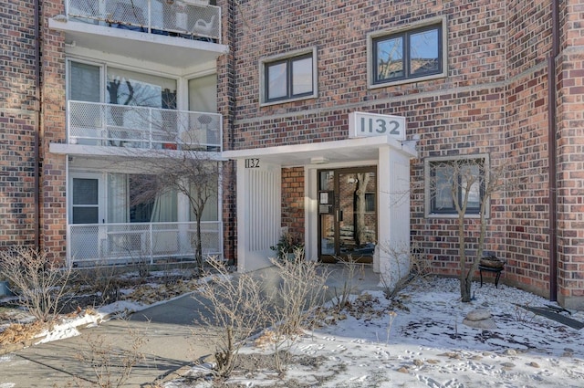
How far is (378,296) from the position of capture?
7.06 metres

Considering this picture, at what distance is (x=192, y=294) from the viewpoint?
7438 mm

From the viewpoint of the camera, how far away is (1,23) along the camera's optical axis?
31.0ft

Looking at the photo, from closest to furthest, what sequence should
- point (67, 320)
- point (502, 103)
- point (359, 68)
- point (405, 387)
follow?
point (405, 387) < point (67, 320) < point (502, 103) < point (359, 68)

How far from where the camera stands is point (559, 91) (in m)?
6.81

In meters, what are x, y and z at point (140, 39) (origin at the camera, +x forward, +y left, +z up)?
(10.52, 3.65, 3.73)

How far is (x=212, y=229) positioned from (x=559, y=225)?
24.9ft

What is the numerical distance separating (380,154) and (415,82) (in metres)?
2.43

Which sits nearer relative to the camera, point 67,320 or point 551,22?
point 67,320

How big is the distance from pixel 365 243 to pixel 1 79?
8866 millimetres

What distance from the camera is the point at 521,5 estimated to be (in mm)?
7812

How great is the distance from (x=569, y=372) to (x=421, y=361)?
1305mm

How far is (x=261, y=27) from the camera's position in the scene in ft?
36.8

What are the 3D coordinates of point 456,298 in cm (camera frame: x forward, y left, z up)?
(700, -265, -167)

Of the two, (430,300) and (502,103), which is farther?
(502,103)

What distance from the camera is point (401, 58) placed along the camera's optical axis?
9.31 m

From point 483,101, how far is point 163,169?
6756 millimetres

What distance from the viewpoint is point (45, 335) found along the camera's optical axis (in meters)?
5.27

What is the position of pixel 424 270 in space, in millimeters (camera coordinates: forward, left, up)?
(8719, -2661, -1536)

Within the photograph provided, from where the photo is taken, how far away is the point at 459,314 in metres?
6.10

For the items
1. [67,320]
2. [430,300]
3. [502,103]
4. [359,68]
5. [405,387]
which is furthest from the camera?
[359,68]

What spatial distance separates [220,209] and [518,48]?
7.51 metres
